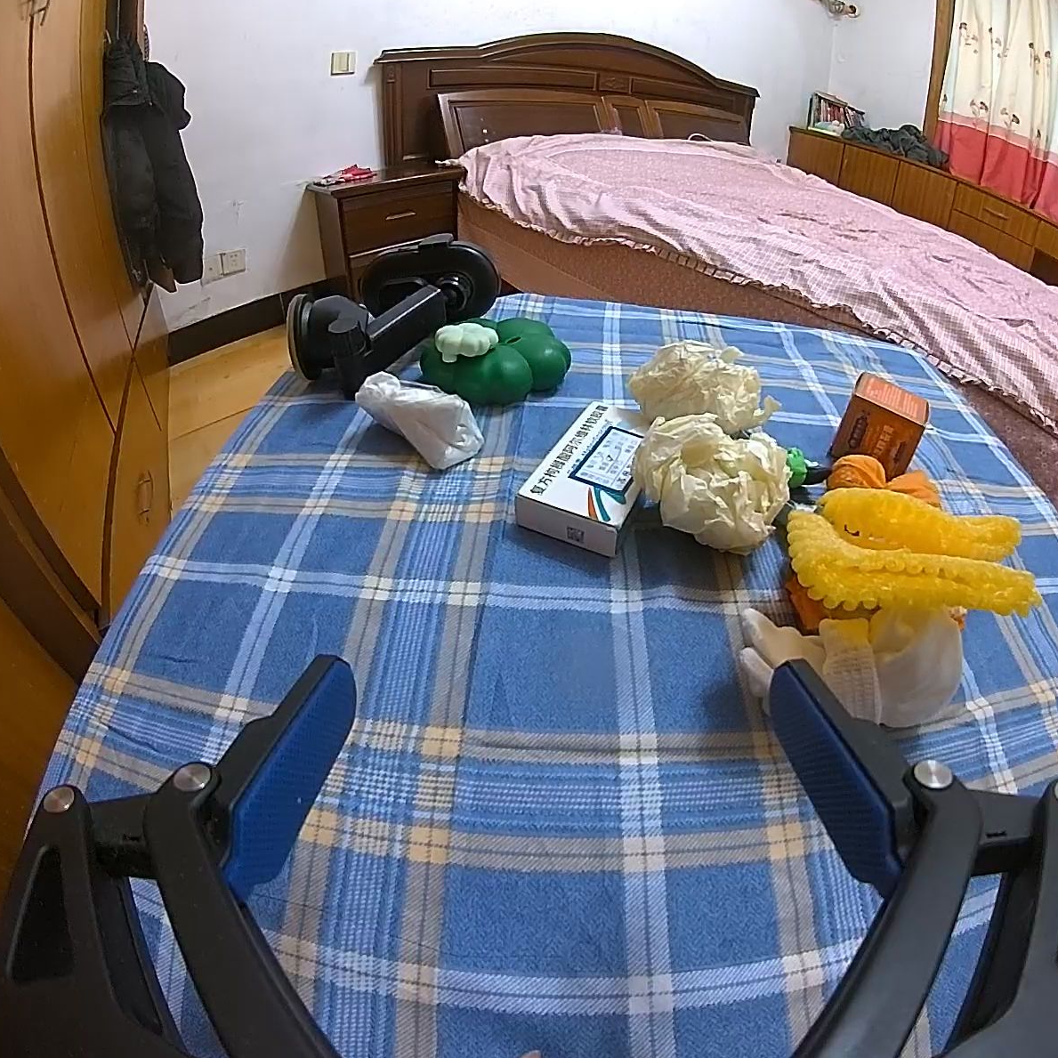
As far as I can tell, the blue plaid cloth at [564, 843] is 147 millimetres from the camera.
The real-world distance between the blue plaid cloth at [564, 843] and the white bag at [436, 421] is approximately 206 millimetres.
In reality, the white bag at [436, 421] is 31 millimetres wide.
